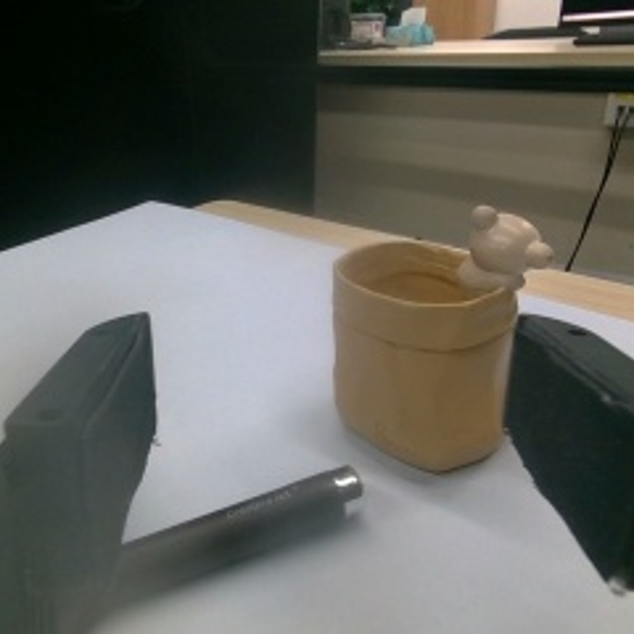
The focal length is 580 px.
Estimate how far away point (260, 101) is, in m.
1.393
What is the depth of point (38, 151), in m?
1.371
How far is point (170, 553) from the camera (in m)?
0.201
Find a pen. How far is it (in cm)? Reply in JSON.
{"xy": [257, 524], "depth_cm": 20.7}
